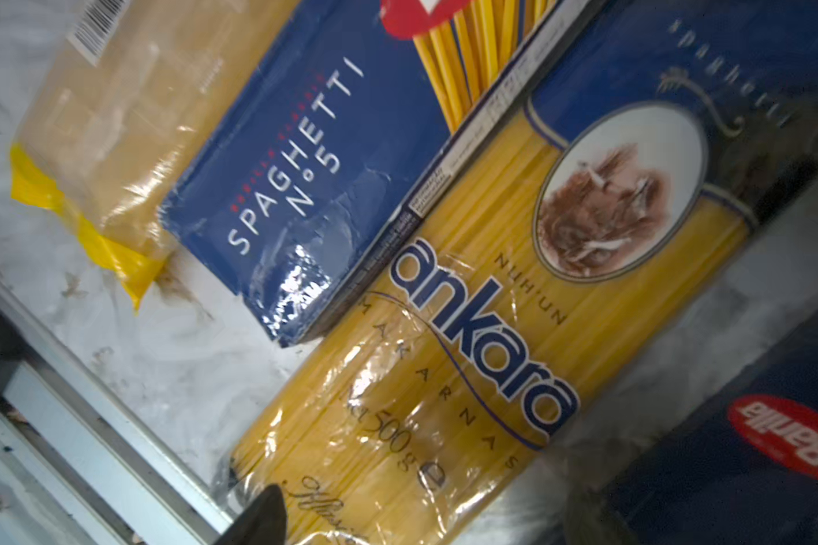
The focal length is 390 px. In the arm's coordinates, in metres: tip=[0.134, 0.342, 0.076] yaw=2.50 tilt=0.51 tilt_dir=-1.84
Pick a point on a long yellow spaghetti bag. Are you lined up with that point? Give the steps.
Long yellow spaghetti bag: at (683, 120)
Spot straight below the gripper: (447, 452)
Error right in the picture ≈ 0.070 m
Error up in the picture ≈ 0.096 m
Picture right, in the arm's axes = (cos(yaw), sin(yaw)) = (cos(2.50), sin(2.50)) = (-0.801, 0.598)
Picture up, in the arm's axes = (-sin(yaw), cos(yaw)) = (-0.598, -0.801)
Move = error right * picture right + error up * picture up = 0.070 * (-0.801, 0.598) + 0.096 * (-0.598, -0.801) = (-0.113, -0.035) m
Goal = tip + move = (0.134, 0.342) + (-0.113, -0.035) = (0.021, 0.307) m
Length of the move = sqrt((-0.113)^2 + (-0.035)^2) = 0.118 m
Lined up (within 0.02 m)? 0.118 >= 0.02, so no
